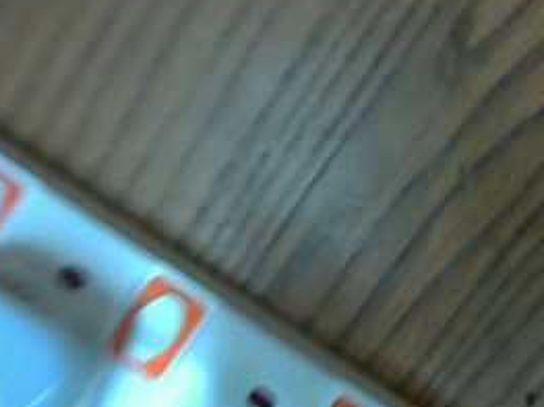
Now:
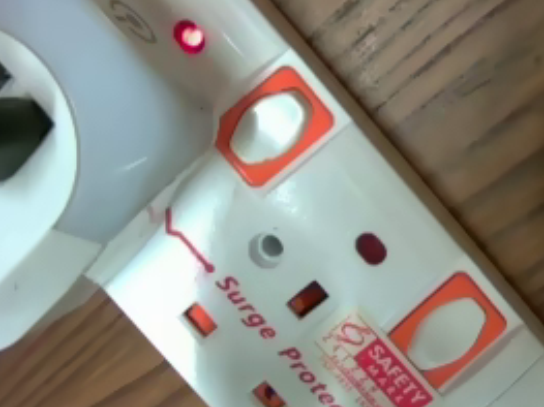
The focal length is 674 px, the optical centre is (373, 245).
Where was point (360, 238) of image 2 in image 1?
[253, 393]
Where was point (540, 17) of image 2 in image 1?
[349, 178]
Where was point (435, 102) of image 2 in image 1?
[290, 265]
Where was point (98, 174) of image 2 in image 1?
out of view
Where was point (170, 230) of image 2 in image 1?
out of view
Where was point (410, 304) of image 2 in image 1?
out of view
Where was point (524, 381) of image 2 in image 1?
out of view
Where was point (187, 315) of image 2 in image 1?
out of view
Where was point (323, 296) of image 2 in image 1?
out of view
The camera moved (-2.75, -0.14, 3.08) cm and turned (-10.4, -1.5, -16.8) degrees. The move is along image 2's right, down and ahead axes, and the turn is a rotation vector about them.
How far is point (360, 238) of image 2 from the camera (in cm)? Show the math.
In image 1: (253, 393)
Lens distortion: small
Corrected for the turn = (253, 393) rotated by (10.4, 1.5, 16.8) degrees = (254, 232)
Shift in x = 254 - 360 = -106 px
Pixels from centre = 254 - 373 = -119 px
Depth = (focal length · move right - pixels from centre · move ahead) / shift = (674 · (-2.75) - (-119) · 3.08) / (-106) = (-1853.5 - (-366.52)) / (-106) = -1486.98 / (-106) = 14.0 cm
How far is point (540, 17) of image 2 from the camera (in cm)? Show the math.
In image 1: (349, 178)
Lens distortion: small
Corrected for the turn = (349, 178) rotated by (10.4, 1.5, 16.8) degrees = (405, 51)
Shift in x = 405 - 540 = -135 px
Pixels from centre = 405 - 373 = 32 px
Depth = (focal length · move right - pixels from centre · move ahead) / shift = (674 · (-2.75) - 32 · 3.08) / (-135) = (-1853.5 - 98.56) / (-135) = -1952.06 / (-135) = 14.5 cm
